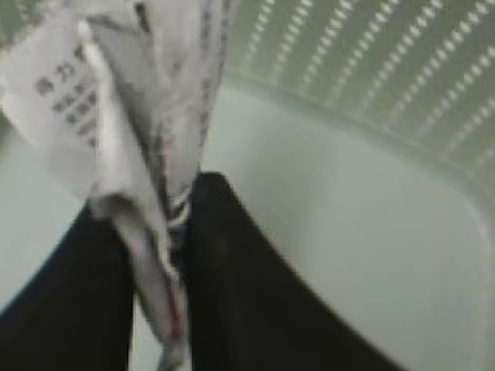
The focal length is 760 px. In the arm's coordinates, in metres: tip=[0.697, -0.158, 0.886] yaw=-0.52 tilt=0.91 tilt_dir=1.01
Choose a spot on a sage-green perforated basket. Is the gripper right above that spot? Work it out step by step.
Sage-green perforated basket: at (436, 130)
Spot straight below the gripper: (141, 346)
Gap right in the image ≈ 0.097 m
Gap up in the image ≈ 0.065 m
Image right, in the arm's axes = (cos(yaw), sin(yaw)) = (cos(-0.52), sin(-0.52)) = (0.868, -0.497)
Image up, in the arm's axes = (-sin(yaw), cos(yaw)) = (0.497, 0.868)
Move = gap right · image right + gap up · image up = 0.097 · (0.868, -0.497) + 0.065 · (0.497, 0.868) = (0.117, 0.008) m
Goal = tip + move = (0.697, -0.158) + (0.117, 0.008) = (0.814, -0.150) m
Distance to move = √(0.117² + 0.008²) = 0.117 m
Lined up (within 0.02 m)? 0.117 ≥ 0.02, so no
